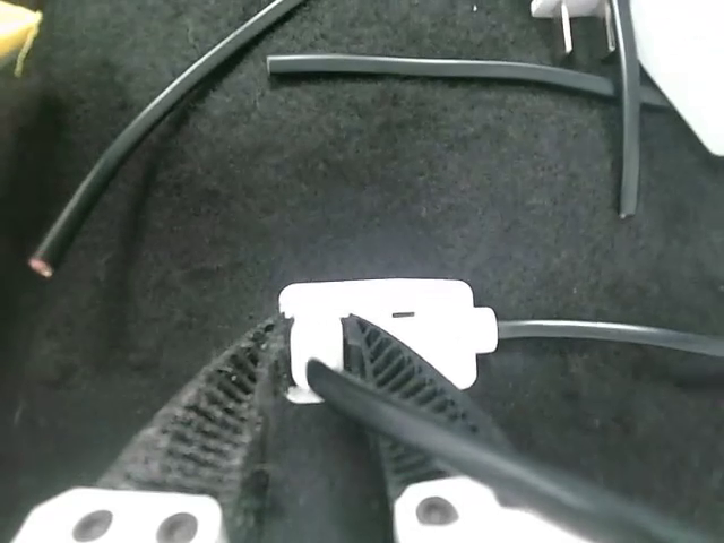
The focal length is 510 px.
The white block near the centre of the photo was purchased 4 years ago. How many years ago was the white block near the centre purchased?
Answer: 4 years ago
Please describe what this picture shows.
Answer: A gripper with black ribbed fingers holds a white connector with a dark cable against a white block on a dark fabric-like surface, with other dark cables and a white pronged plug lying nearby.
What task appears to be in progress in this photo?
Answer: The gripper appears to be plugging a white connector into a white socket block, or unplugging it.
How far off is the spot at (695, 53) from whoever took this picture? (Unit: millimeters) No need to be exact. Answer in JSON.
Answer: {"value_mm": 134}
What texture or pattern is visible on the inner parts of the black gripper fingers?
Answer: Ribbed, with rows of ridges
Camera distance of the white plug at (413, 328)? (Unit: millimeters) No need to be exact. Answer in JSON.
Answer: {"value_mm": 124}
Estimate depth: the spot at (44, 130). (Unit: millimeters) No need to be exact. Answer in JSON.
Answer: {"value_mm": 143}
